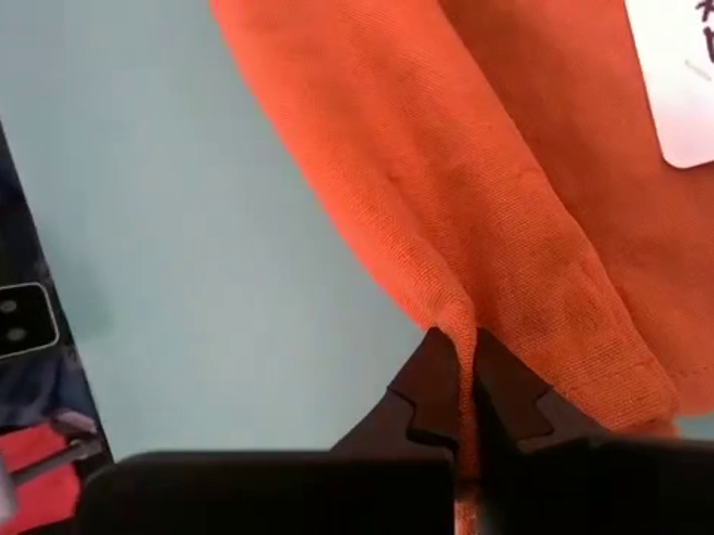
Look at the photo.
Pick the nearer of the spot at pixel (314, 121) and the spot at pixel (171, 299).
The spot at pixel (314, 121)
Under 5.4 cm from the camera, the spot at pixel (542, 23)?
No
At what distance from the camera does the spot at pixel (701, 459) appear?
Approximately 3.2 cm
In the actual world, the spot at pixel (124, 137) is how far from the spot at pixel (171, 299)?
Approximately 9.1 cm
